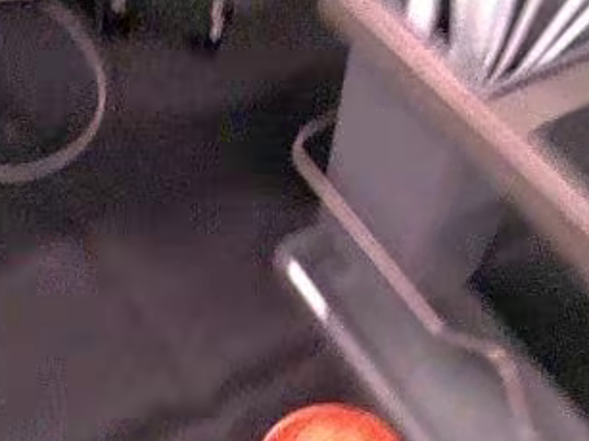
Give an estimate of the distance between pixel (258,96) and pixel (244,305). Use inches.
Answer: My estimate is 5.7 inches.
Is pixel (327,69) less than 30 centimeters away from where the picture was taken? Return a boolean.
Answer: false
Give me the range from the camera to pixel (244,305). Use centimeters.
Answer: Around 35.6 centimeters.
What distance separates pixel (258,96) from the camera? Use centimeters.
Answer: Maybe 44.9 centimeters.
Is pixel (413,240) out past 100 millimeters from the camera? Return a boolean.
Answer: true
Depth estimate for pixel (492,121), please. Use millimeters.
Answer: 208 millimeters, roughly.
